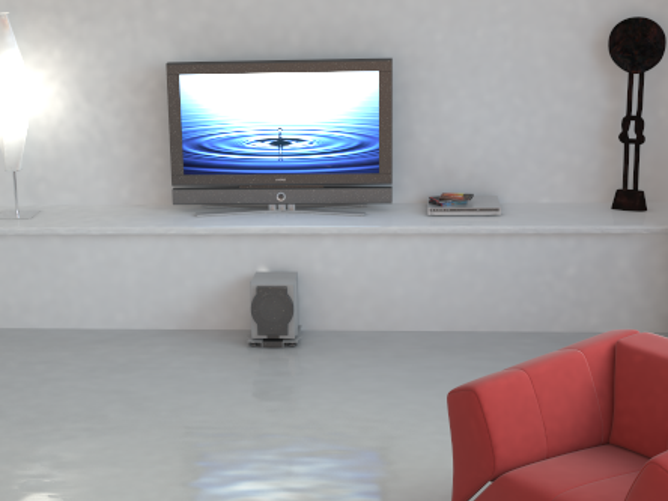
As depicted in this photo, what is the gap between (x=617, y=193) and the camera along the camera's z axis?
813cm

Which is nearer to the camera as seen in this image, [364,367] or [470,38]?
[364,367]

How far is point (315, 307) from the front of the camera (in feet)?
26.3

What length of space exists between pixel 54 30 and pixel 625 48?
3443 mm

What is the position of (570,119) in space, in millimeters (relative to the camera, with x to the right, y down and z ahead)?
(1429, -788, 8254)

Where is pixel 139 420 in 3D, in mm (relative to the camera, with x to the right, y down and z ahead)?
(-976, 852, 6608)

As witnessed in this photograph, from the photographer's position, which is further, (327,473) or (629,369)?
(327,473)

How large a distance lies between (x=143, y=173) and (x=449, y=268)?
206 cm

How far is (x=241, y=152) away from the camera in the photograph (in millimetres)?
8170

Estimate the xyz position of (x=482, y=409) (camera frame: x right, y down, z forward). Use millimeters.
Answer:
(554, 601, 5039)

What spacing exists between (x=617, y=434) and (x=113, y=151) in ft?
13.9

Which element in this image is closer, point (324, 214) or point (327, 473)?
point (327, 473)

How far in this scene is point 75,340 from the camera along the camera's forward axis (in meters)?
7.89

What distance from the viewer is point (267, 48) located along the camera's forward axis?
8.25 m

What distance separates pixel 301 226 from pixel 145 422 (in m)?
1.77

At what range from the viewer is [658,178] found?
8.31 metres

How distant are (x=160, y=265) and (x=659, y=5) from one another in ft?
10.9

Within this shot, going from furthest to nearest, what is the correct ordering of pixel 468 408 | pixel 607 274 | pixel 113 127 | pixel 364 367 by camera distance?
1. pixel 113 127
2. pixel 607 274
3. pixel 364 367
4. pixel 468 408

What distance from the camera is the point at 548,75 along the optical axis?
819cm

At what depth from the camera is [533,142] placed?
8.30 metres

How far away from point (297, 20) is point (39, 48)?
1.62 m

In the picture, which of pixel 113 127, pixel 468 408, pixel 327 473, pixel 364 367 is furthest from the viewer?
pixel 113 127

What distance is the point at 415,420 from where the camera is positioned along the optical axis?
659 centimetres
